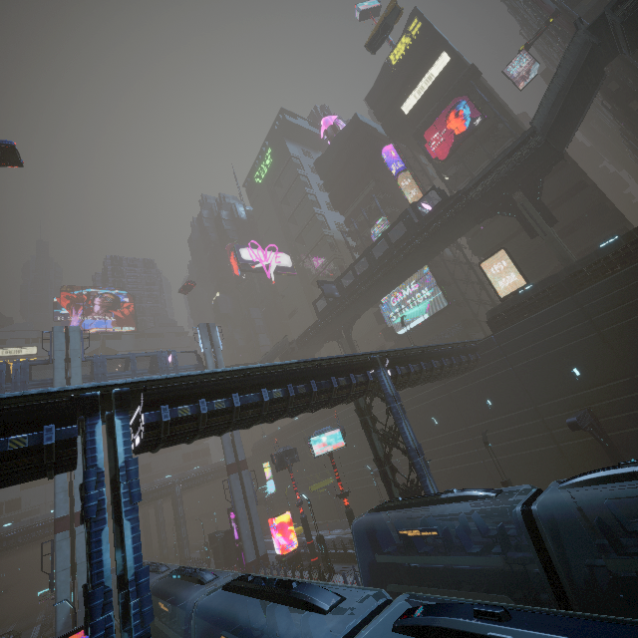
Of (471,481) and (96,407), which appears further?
(471,481)

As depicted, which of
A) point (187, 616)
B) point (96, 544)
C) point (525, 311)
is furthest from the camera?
point (525, 311)

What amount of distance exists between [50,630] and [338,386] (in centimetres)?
4796

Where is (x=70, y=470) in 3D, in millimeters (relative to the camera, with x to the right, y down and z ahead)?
(-8351, 5071, 10711)

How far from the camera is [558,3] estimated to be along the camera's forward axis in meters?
30.0

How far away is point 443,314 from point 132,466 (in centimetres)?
3821

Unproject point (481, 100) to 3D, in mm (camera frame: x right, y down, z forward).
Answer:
(18234, -24479, 35688)

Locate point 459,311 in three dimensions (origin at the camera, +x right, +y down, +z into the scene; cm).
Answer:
(1737, -93, 3956)

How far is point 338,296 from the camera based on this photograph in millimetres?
40281

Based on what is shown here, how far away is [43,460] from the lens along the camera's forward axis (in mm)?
9289

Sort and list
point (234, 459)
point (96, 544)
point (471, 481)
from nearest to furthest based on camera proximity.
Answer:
point (96, 544) < point (471, 481) < point (234, 459)

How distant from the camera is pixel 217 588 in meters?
11.8

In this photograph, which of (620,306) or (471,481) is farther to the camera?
(471,481)

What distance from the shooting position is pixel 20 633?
33.6 m

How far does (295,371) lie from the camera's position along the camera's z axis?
49.6ft

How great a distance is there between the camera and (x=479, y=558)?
9.93 metres

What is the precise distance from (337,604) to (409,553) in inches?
288

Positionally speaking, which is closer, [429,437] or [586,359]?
[586,359]

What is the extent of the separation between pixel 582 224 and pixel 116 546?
41876mm

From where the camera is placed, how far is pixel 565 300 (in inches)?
880

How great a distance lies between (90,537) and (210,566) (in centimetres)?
4169

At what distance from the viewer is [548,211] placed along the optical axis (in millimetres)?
26281

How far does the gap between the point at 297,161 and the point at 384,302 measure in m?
47.3
